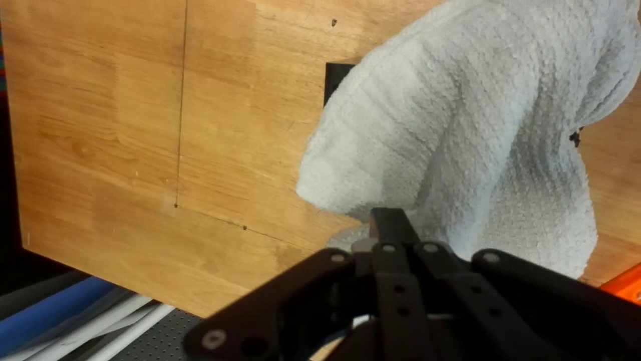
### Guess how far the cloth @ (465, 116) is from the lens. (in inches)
Estimated at 6.1 inches.

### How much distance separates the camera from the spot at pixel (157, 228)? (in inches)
It's 17.4 inches away.

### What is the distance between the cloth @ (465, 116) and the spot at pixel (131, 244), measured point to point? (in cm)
Close to 44.2 centimeters.

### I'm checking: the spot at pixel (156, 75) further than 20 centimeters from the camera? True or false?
true

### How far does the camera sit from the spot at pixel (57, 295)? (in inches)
Somewhere near 41.6 inches.

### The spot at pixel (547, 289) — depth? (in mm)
104 millimeters.

